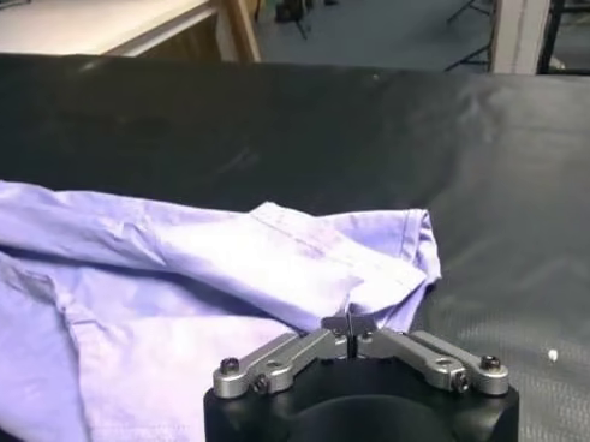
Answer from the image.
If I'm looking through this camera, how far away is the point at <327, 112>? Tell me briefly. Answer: Around 0.478 m.
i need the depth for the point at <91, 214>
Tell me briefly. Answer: Roughly 0.349 m.
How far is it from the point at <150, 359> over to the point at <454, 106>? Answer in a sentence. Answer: It comes to 0.394 m.
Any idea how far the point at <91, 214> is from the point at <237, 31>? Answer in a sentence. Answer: My estimate is 1.061 m.
